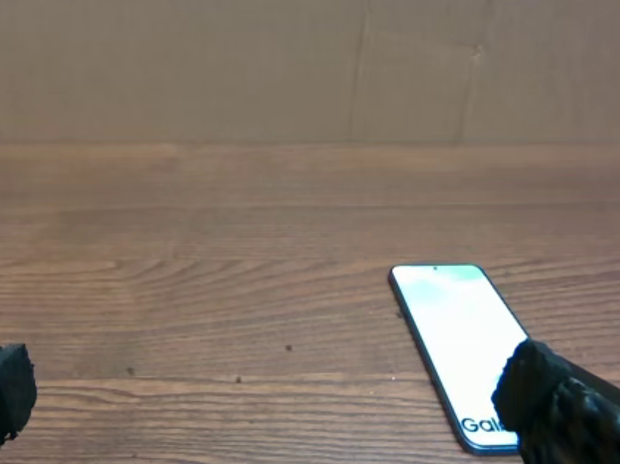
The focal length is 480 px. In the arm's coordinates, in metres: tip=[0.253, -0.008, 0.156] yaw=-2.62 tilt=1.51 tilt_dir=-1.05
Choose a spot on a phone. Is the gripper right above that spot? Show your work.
Phone: pixel (460, 350)
Spot straight below the gripper: below the image
Gap right in the image ≈ 0.142 m
Gap up in the image ≈ 0.155 m
Image right, in the arm's axes = (cos(yaw), sin(yaw)) = (cos(-2.62), sin(-2.62)) = (-0.867, -0.498)
Image up, in the arm's axes = (-sin(yaw), cos(yaw)) = (0.498, -0.867)
Move = gap right × image right + gap up × image up = 0.142 × (-0.867, -0.498) + 0.155 × (0.498, -0.867) = (-0.046, -0.205) m
Target = tip + move = (0.253, -0.008) + (-0.046, -0.205) = (0.207, -0.213) m
Distance to move = √((-0.046)² + (-0.205)²) = 0.210 m
Lined up (within 0.02 m)? 0.210 ≥ 0.02, so no
